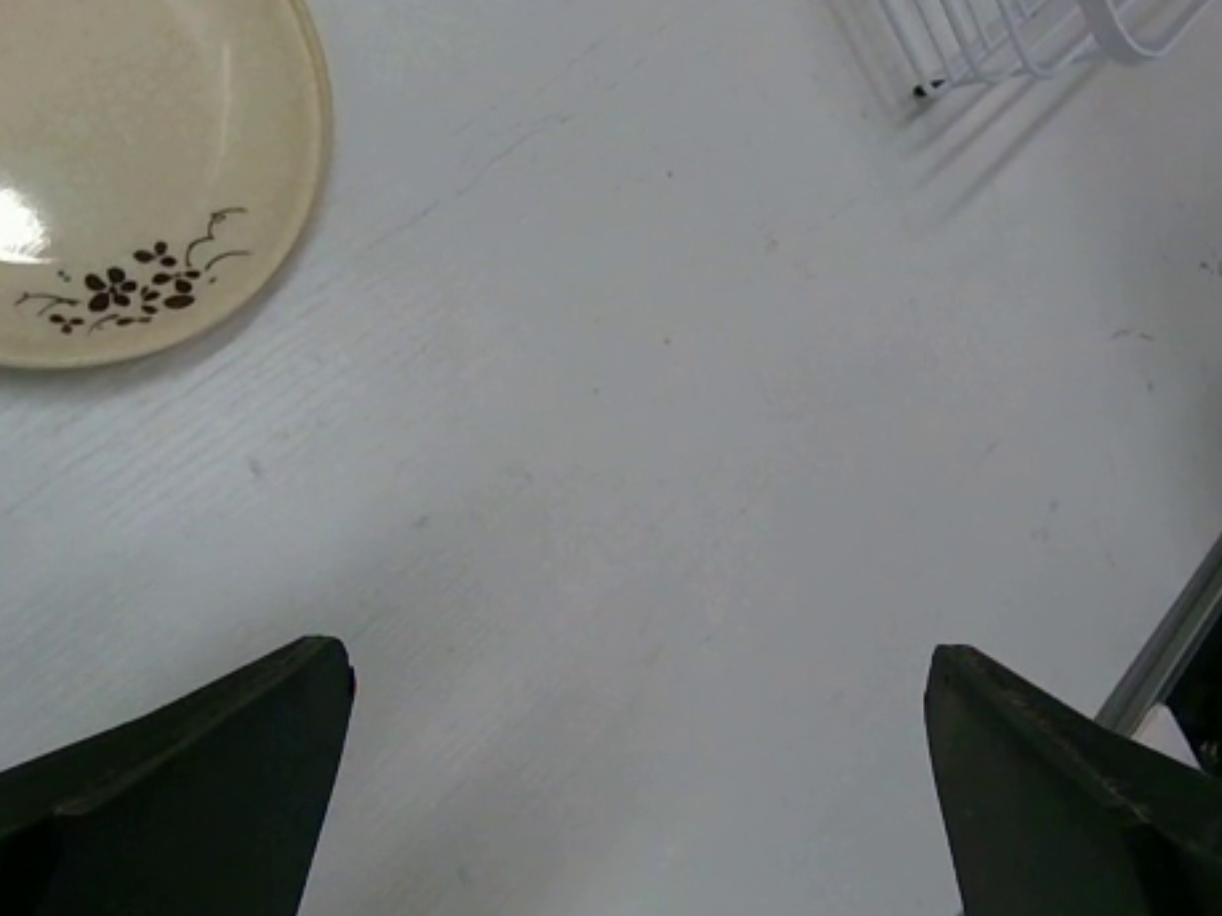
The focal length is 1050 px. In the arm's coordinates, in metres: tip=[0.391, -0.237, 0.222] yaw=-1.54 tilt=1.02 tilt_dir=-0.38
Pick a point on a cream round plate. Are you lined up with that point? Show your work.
Cream round plate: pixel (83, 83)
Spot straight below the gripper: (294, 607)
Error right in the image ≈ -0.060 m
Error up in the image ≈ 0.148 m
Image right, in the arm's axes = (cos(yaw), sin(yaw)) = (cos(-1.54), sin(-1.54)) = (0.031, -1.000)
Image up, in the arm's axes = (-sin(yaw), cos(yaw)) = (1.000, 0.031)
Move = error right × image right + error up × image up = -0.060 × (0.031, -1.000) + 0.148 × (1.000, 0.031) = (0.146, 0.065) m
Goal = tip + move = (0.391, -0.237) + (0.146, 0.065) = (0.537, -0.172) m
Distance to move = √(0.146² + 0.065²) = 0.160 m
Lined up (within 0.02 m)? 0.160 ≥ 0.02, so no
